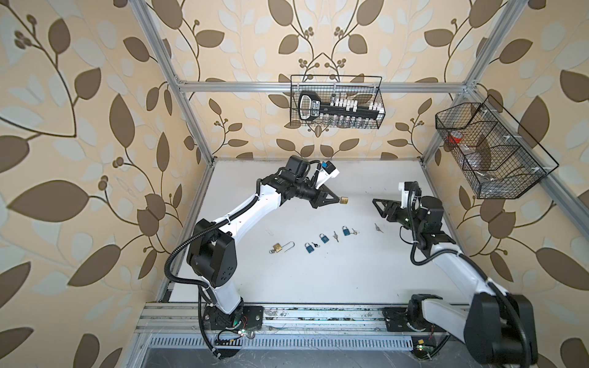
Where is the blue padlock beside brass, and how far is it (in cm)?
(310, 249), 90.4 cm
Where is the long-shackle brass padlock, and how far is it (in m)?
(277, 247), 0.906 m
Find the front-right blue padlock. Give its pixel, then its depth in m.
(345, 232), 0.951 m
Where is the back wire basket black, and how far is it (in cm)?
(344, 101), 83.1 cm
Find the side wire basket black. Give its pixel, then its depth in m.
(499, 159), 0.740 m
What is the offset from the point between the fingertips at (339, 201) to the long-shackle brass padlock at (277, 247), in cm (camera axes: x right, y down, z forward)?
-22.6, 20.0, 14.0
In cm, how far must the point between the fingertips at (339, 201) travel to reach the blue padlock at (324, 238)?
24.0
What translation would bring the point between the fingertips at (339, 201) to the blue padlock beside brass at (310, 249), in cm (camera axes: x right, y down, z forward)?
-9.5, 20.6, 13.9
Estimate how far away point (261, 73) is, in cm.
91.4
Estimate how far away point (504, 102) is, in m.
0.781
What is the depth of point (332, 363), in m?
0.681
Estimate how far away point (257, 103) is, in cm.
101.5
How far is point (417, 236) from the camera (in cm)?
64.2
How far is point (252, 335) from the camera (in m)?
0.715
